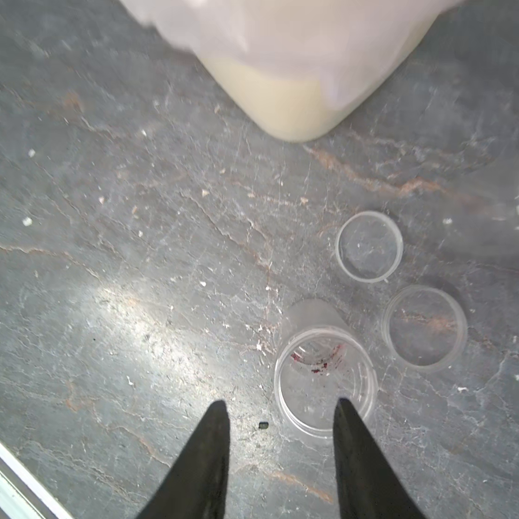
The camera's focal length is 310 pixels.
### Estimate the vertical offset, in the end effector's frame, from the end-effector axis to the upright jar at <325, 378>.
You'd move 0.130 m down.

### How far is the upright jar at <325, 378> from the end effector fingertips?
I'd put it at 0.191 m.

